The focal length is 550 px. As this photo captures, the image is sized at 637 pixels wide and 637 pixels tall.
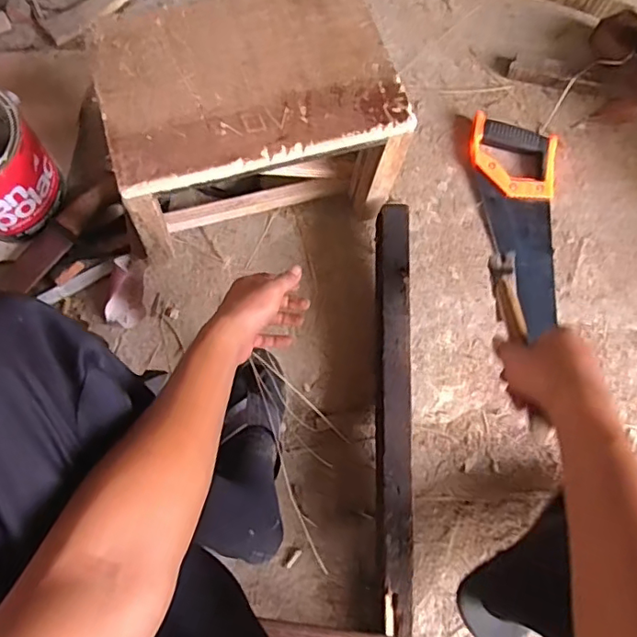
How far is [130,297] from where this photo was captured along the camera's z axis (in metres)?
0.74

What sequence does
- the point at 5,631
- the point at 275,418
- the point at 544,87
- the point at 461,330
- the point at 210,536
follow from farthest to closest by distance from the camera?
the point at 544,87, the point at 461,330, the point at 275,418, the point at 210,536, the point at 5,631

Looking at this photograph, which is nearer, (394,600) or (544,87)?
(394,600)

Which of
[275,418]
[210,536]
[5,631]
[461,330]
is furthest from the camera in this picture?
[461,330]

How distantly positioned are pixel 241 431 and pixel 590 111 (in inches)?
28.09

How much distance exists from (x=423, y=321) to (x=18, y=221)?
0.57 metres

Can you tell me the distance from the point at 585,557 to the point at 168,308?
57.6 cm

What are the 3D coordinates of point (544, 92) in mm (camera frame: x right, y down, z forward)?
(345, -348, 878)

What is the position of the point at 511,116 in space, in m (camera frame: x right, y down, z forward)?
(0.291, -0.308, 0.865)

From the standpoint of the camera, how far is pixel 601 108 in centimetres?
88.0

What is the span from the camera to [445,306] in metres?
0.78

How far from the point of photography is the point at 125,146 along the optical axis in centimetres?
55.8

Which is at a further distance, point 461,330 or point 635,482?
point 461,330

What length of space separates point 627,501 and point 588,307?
0.51m

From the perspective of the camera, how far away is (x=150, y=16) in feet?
1.99

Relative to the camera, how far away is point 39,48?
2.777 ft

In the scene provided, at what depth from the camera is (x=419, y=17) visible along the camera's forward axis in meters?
0.91

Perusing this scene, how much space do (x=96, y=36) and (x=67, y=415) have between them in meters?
0.46

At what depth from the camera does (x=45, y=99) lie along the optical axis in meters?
0.81

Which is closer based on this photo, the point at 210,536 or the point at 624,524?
the point at 624,524

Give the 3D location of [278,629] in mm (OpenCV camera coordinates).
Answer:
(-46, 353, 615)

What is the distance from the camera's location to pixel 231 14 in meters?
0.62

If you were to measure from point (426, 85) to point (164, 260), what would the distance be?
498 mm
